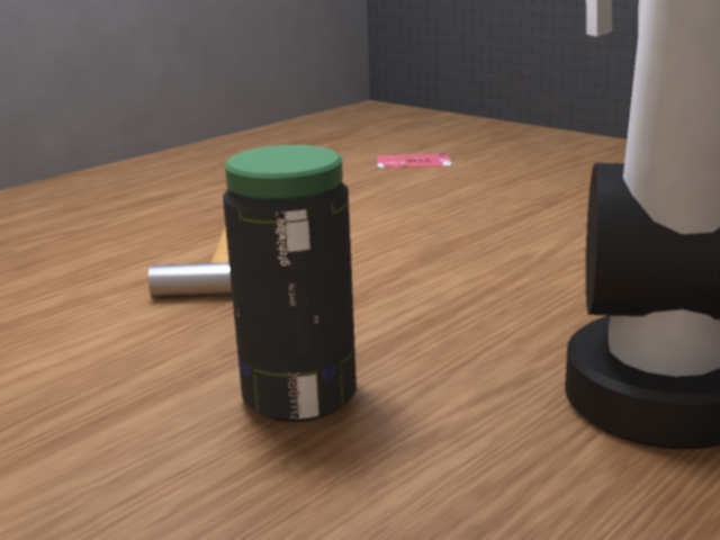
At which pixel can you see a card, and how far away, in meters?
(413,161), 1.075 meters

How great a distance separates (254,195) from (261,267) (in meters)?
0.04

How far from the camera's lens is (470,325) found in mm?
653

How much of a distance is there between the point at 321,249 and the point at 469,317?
0.20 metres

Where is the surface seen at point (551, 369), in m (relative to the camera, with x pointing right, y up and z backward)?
(0.125, -0.065, -0.587)

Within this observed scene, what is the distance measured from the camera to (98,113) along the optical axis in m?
1.09

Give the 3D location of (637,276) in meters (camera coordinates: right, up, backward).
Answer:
(0.147, -0.003, -0.475)

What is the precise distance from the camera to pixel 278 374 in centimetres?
52.0

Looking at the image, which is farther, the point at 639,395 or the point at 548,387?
the point at 548,387

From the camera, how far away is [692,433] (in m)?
0.49

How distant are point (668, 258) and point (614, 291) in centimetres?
3.3

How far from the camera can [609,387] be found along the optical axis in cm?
50.0

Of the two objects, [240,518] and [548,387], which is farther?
[548,387]

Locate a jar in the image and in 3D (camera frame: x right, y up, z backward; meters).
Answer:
[291,280], at (-0.038, -0.006, -0.498)

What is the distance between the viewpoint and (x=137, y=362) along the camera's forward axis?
617mm

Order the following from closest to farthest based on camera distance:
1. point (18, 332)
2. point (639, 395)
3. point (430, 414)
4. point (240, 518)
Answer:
point (240, 518), point (639, 395), point (430, 414), point (18, 332)

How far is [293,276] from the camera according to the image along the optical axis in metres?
0.50

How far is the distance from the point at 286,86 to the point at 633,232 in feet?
2.95

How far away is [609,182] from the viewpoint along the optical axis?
0.48m
